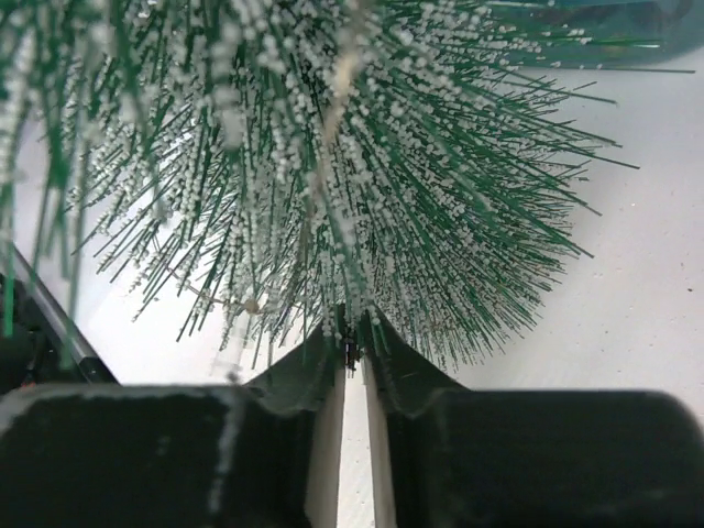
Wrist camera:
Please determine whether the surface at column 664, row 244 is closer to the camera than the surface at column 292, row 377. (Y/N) N
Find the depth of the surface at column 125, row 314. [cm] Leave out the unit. 37.1
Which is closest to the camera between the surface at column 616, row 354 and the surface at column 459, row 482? surface at column 459, row 482
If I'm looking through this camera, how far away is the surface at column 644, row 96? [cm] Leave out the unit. 24.7
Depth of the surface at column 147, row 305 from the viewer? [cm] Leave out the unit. 36.2
